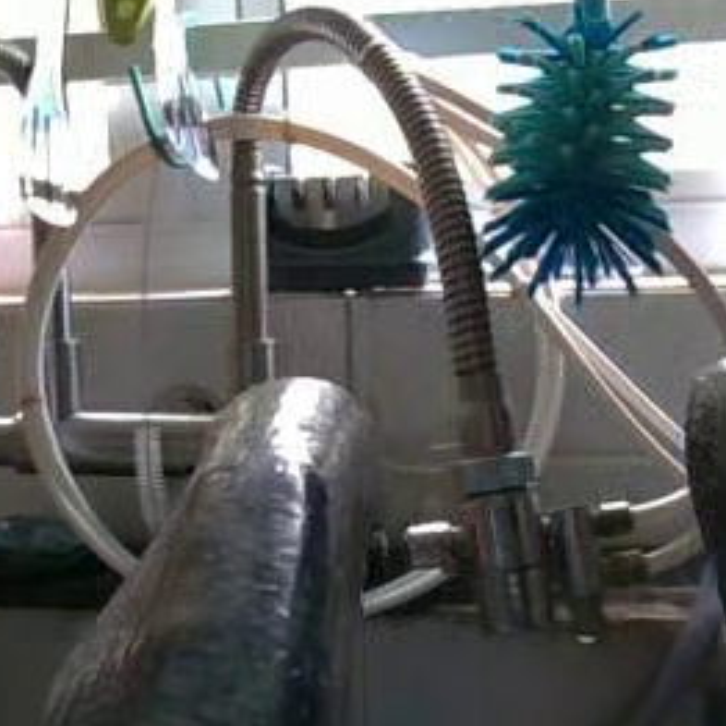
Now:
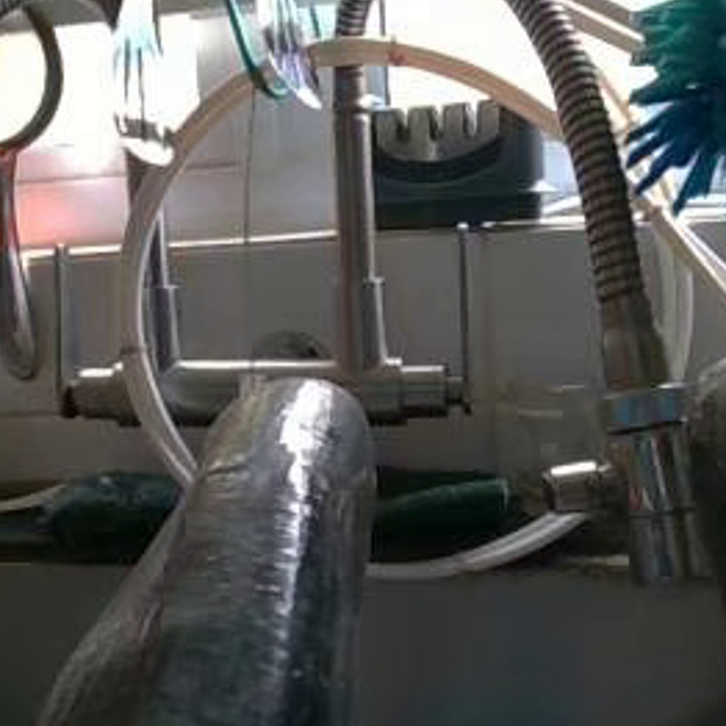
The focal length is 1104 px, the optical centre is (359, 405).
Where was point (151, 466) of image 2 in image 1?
[48, 512]
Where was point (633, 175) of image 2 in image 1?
[488, 264]
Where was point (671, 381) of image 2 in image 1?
[519, 449]
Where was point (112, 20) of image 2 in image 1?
[21, 87]
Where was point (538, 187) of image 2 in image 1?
[424, 257]
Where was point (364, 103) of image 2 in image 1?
[261, 175]
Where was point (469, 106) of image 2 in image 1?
[361, 179]
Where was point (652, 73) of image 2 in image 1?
[507, 172]
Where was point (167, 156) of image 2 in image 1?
[71, 218]
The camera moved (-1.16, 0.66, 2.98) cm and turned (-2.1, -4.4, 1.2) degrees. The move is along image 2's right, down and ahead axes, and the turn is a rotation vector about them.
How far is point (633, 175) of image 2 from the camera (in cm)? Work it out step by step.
Match in image 1: (488, 264)
Lens distortion: small
With the camera's turn undone = (488, 264) rotated by (2.1, 4.4, -1.2) degrees = (572, 217)
Parallax in x = 572 - 633 = -61 px
Pixels from centre = 572 - 359 = 213 px
Depth = (focal length · move right - pixels from centre · move ahead) / parallax = (1104 · (-1.16) - 213 · 2.98) / (-61) = (-1280.64 - 634.74) / (-61) = -1915.38 / (-61) = 31.4 cm
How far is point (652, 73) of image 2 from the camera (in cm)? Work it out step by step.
Match in image 1: (507, 172)
Lens distortion: small
With the camera's turn undone = (507, 172) rotated by (2.1, 4.4, -1.2) degrees = (591, 122)
Parallax in x = 591 - 652 = -61 px
Pixels from centre = 591 - 359 = 232 px
Depth = (focal length · move right - pixels from centre · move ahead) / parallax = (1104 · (-1.16) - 232 · 2.98) / (-61) = (-1280.64 - 691.36) / (-61) = -1972 / (-61) = 32.3 cm
